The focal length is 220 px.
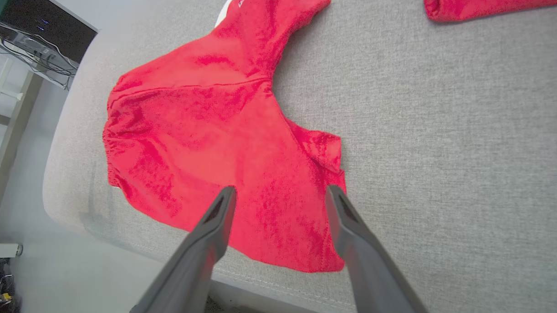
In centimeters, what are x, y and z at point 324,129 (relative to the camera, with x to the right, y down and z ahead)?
(4.3, -2.5, 21.1)

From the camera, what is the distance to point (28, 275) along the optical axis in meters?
1.179

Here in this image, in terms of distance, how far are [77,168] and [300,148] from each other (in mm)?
456

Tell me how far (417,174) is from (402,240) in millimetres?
50

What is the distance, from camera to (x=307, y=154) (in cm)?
19.7

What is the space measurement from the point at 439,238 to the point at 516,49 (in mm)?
141

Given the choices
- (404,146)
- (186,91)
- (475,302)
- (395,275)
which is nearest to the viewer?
(395,275)

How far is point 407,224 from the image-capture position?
0.158 meters

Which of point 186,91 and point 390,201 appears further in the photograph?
point 186,91

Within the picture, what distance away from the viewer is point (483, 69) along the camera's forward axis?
6.23 inches

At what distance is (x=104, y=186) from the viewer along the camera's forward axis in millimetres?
352

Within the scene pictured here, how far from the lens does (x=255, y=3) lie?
0.756ft

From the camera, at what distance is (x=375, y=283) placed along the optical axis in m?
0.066

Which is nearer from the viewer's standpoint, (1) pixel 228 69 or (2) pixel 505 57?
(2) pixel 505 57

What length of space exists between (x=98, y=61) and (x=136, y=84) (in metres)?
0.338

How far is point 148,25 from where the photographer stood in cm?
42.5

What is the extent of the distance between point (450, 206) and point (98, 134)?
0.506 m

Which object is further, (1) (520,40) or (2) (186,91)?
(2) (186,91)

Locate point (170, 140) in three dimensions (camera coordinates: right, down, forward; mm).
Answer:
(-129, -19, 266)

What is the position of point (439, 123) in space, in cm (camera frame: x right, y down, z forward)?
(11.7, -2.4, 16.4)

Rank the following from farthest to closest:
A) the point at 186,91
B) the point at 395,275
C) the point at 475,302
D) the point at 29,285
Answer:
1. the point at 29,285
2. the point at 186,91
3. the point at 475,302
4. the point at 395,275

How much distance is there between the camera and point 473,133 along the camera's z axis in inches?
5.96

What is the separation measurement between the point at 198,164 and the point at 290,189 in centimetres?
11.2
